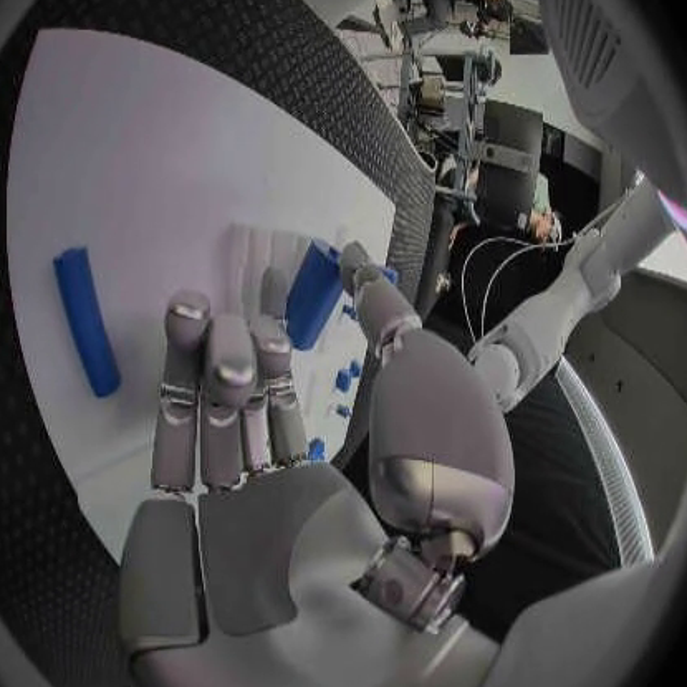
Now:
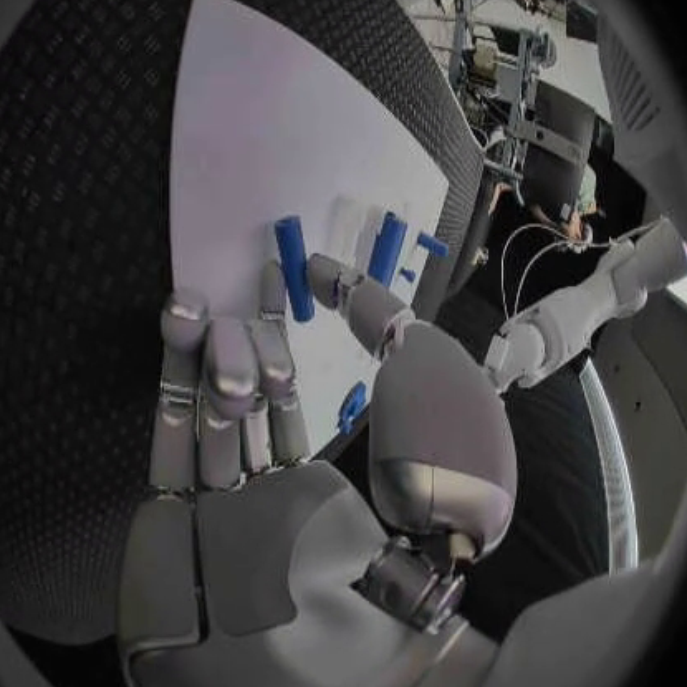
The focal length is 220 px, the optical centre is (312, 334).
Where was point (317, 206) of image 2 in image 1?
[205, 243]
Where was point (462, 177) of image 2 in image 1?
[413, 203]
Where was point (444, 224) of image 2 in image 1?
[397, 253]
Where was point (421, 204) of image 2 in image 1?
[363, 232]
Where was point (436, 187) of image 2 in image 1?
[381, 213]
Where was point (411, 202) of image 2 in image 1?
[349, 230]
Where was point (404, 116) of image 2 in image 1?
[329, 131]
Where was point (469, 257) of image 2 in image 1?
[431, 285]
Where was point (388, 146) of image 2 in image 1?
[307, 164]
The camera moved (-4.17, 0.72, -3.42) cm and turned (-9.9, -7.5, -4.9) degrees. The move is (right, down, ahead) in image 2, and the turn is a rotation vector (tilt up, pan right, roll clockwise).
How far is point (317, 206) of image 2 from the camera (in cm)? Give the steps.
Same point in image 1: (205, 243)
Lens distortion: too large to triangulate
Depth ≈ 13.7 cm
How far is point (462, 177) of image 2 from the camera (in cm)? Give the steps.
Same point in image 1: (413, 203)
Lens distortion: too large to triangulate
Depth ≈ 34.9 cm
